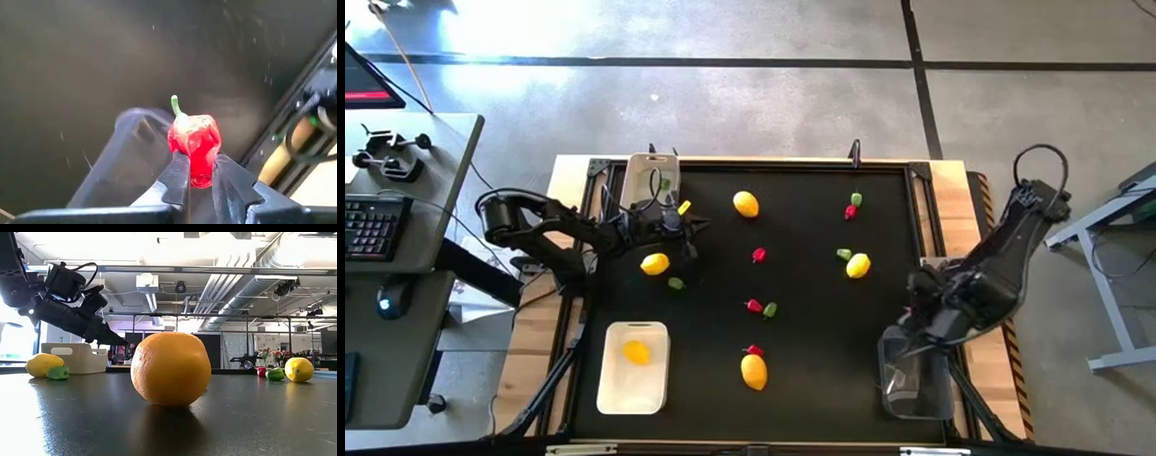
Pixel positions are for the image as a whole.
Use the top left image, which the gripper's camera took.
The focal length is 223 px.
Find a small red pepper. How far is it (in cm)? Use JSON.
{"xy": [195, 139], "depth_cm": 10.6}
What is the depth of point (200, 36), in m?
0.24
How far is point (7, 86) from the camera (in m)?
0.27
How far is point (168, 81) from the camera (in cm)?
25.7
